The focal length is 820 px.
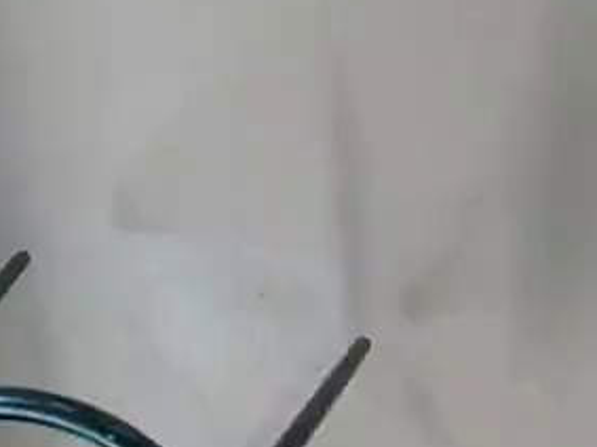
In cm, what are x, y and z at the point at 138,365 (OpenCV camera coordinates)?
(-5.9, 5.2, 29.5)

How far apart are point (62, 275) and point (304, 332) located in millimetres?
91

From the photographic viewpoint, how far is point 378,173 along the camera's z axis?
0.892ft

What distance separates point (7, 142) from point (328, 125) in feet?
0.382

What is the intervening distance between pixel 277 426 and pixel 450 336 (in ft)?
0.228

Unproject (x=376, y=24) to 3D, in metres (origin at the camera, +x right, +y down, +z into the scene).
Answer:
(0.025, -0.063, 0.267)

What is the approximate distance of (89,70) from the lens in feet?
0.937

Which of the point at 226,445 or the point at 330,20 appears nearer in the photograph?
the point at 330,20

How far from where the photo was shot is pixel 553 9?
0.843 ft

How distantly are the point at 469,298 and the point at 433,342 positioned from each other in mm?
19

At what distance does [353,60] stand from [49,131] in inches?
4.34

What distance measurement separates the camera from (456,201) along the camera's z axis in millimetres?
268

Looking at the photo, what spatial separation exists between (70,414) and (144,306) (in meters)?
0.158

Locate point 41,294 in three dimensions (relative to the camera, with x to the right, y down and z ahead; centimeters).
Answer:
(-9.5, 2.6, 29.8)

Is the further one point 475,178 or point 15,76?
point 15,76

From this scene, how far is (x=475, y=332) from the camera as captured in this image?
27.2 cm

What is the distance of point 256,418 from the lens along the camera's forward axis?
289 mm

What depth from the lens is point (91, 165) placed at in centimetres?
28.9

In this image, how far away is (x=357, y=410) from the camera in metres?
0.282

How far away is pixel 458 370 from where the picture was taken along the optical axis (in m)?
0.274
